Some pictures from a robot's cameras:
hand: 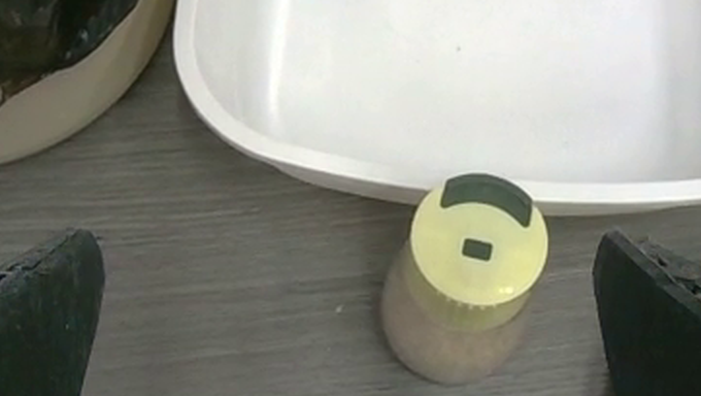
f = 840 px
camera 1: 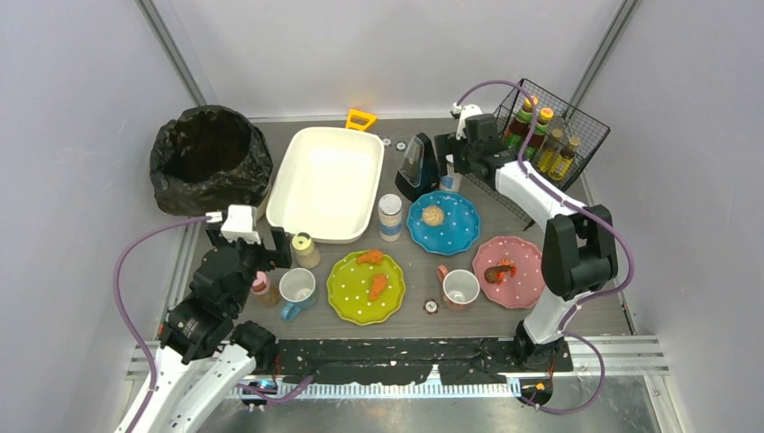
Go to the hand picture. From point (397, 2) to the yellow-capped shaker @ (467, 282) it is 21.1 cm.
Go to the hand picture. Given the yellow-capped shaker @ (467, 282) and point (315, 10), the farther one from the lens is point (315, 10).
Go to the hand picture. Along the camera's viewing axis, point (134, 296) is 38.7 cm out.
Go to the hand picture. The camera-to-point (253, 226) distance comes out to 39.8 cm.
